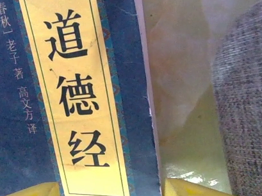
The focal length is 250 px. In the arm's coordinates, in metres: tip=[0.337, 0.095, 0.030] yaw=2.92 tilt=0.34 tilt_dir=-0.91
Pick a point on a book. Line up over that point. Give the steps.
Book: pixel (28, 88)
Where the gripper would land: (118, 177)
Offset right in the picture: about -0.038 m
Offset up in the picture: about 0.038 m
Picture right, in the arm's axes = (cos(yaw), sin(yaw)) = (cos(2.92), sin(2.92)) = (-0.976, 0.220)
Picture up, in the arm's axes = (-sin(yaw), cos(yaw)) = (-0.220, -0.976)
Move = offset right * picture right + offset up * picture up = -0.038 * (-0.976, 0.220) + 0.038 * (-0.220, -0.976) = (0.029, -0.045) m
Goal = tip + move = (0.337, 0.095) + (0.029, -0.045) = (0.366, 0.050) m
Distance to move = sqrt(0.029^2 + (-0.045)^2) = 0.054 m
Already lined up (within 0.02 m)? 0.054 >= 0.02, so no
